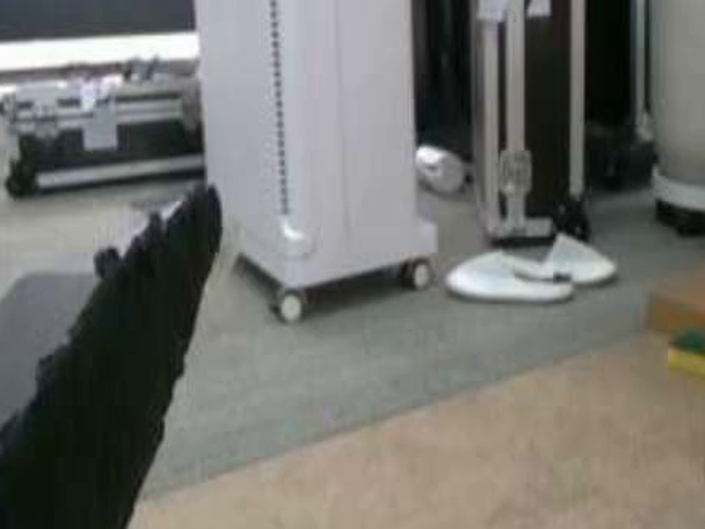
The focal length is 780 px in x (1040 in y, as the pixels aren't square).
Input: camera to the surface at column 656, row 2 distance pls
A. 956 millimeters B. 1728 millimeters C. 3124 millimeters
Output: B
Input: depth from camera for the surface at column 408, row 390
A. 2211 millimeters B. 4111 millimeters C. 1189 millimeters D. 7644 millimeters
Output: C
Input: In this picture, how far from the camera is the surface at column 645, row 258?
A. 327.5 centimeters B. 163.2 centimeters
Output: B
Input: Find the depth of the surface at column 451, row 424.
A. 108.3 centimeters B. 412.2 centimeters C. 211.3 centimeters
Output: A
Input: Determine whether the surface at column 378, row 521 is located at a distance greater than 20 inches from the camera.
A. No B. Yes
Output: B
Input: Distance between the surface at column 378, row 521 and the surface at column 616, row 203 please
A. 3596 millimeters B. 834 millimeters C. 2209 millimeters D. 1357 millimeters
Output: D
